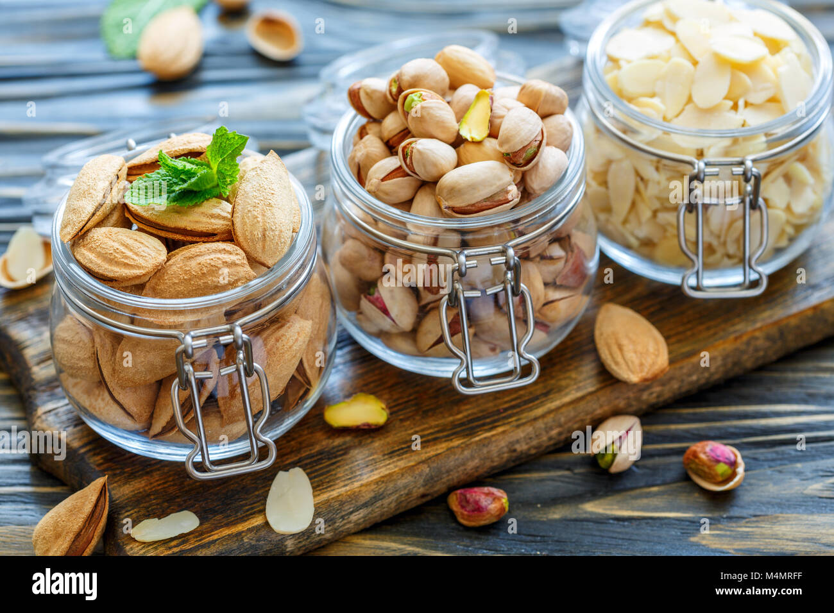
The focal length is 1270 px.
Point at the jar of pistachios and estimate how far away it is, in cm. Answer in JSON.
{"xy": [459, 221], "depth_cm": 39.4}
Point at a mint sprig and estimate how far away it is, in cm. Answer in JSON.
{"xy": [191, 174], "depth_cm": 38.8}
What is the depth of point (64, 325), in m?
0.41
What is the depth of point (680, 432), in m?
0.45
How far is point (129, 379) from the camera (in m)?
0.39
